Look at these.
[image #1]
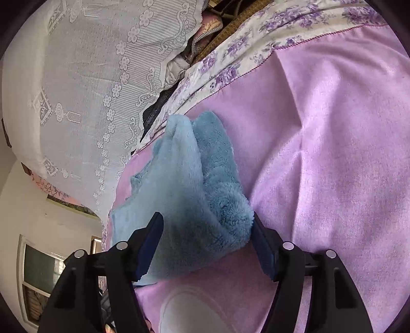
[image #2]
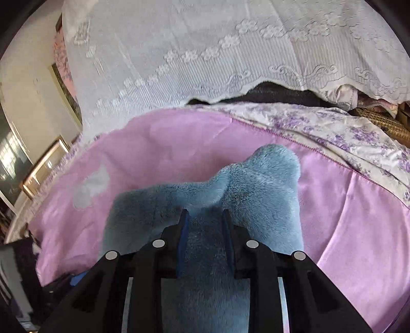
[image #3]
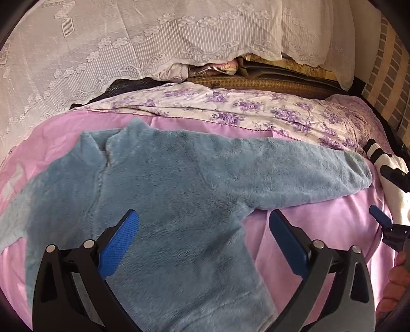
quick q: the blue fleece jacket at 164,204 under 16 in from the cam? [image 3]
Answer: Yep.
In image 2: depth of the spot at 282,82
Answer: 12.3 in.
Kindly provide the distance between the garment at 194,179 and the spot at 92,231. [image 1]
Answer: 74.3 in.
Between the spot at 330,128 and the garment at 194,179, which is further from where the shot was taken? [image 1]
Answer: The garment at 194,179.
